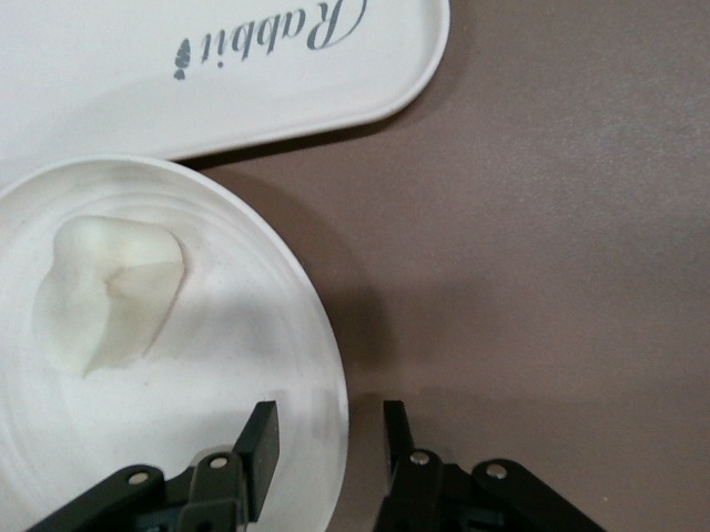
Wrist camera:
Input: In this picture, how far from the camera is the round plate at x=250, y=334? Tell me briefly.
Output: Estimated at 7.2 inches.
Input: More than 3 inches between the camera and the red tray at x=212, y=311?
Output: The camera can't see the red tray from here.
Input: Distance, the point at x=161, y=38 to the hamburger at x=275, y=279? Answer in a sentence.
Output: I'd need a view that shows the hamburger, and this one doesn't.
Input: how far between the point at x=279, y=299 and the point at x=406, y=113
Tell me briefly.
Output: 3.5 inches
